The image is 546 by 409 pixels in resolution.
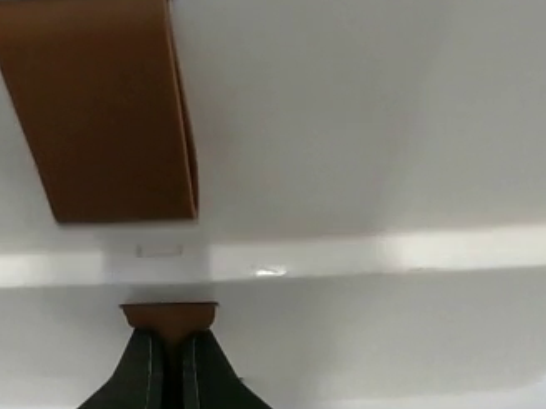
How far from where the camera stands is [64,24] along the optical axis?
8.7cm

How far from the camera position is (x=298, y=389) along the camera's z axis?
23.0 cm

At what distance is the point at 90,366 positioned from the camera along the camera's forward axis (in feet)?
0.628

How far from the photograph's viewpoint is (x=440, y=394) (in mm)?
244

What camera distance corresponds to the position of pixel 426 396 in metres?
0.245

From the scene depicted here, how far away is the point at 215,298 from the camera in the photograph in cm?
13.9

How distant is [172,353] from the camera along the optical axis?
14.2cm

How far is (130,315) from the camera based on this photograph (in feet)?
0.462
